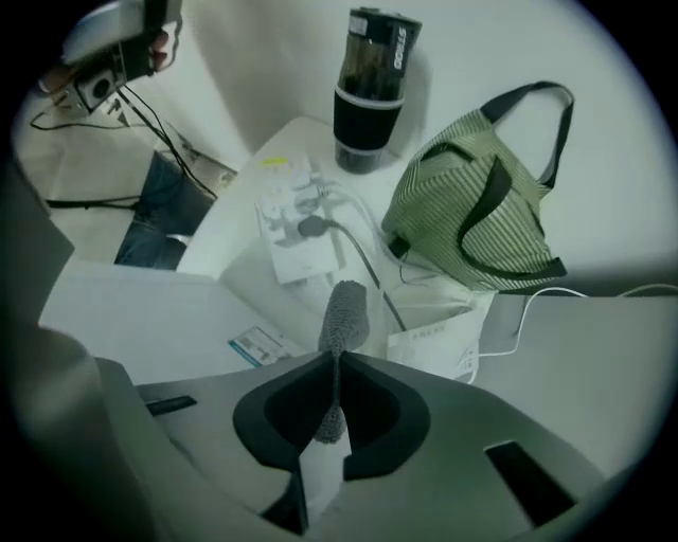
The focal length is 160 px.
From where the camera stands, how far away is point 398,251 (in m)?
0.28

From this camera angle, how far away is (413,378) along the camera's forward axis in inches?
2.73

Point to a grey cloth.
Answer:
(346, 310)

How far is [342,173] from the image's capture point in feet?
0.91

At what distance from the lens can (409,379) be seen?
0.225 ft

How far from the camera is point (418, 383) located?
0.211 feet
